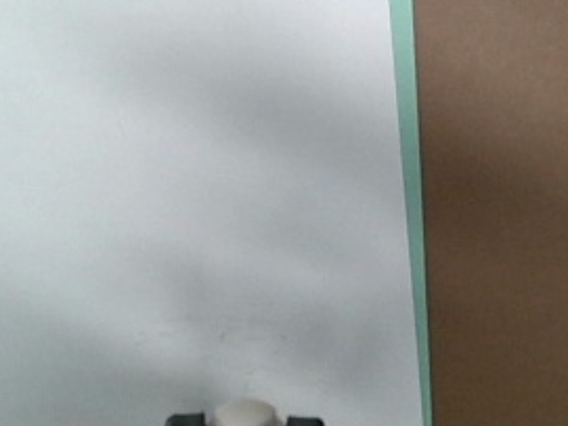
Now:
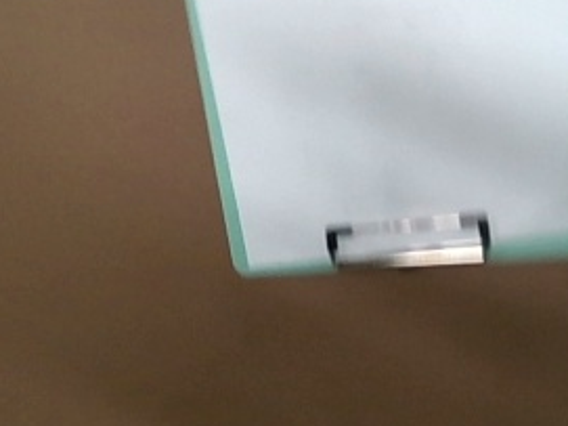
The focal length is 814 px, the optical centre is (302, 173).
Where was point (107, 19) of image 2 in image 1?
out of view
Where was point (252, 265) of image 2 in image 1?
out of view
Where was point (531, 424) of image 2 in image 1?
out of view
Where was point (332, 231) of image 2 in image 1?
out of view
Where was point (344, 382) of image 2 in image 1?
out of view
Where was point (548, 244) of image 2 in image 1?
out of view
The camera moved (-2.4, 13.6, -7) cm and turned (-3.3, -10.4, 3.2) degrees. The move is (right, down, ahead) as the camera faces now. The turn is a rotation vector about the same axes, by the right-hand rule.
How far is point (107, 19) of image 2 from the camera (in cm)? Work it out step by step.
Same point in image 1: out of view, so can't triangulate
Estimated depth ~ 49.7 cm
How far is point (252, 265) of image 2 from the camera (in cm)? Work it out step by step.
Same point in image 1: out of view, so can't triangulate
Estimated depth ~ 50.9 cm
